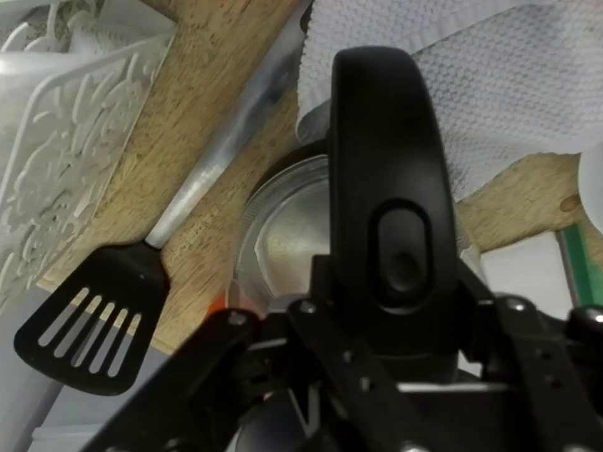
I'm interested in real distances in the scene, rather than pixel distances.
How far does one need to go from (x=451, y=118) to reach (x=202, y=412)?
21.9cm

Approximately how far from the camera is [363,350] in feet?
0.32

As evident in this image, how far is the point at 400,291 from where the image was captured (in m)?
0.13

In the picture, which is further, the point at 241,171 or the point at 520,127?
the point at 241,171

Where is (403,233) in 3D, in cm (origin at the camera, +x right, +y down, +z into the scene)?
(2.9, 0.2, 13.3)

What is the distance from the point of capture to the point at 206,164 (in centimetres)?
28.6

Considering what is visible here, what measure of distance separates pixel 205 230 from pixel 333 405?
10.28 inches

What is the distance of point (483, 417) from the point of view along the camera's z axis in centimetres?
8.8

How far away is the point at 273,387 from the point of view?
0.12 metres

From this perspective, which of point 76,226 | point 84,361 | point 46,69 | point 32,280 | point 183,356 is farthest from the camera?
point 84,361

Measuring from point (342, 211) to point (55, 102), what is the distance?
0.10 meters

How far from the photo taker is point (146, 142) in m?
0.29

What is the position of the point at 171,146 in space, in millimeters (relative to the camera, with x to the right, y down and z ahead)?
(-83, -51, 295)

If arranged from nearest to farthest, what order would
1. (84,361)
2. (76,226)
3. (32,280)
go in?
(32,280), (76,226), (84,361)

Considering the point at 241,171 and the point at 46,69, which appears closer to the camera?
the point at 46,69

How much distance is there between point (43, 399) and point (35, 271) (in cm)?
48.8

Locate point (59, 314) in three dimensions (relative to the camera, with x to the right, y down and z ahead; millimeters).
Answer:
(-172, 63, 328)

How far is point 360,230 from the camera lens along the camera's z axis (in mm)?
133

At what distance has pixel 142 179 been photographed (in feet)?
1.01

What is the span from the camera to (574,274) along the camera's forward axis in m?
0.35

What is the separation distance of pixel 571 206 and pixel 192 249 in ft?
0.90

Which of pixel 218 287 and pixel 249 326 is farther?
pixel 218 287

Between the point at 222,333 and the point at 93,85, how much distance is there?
11.7cm
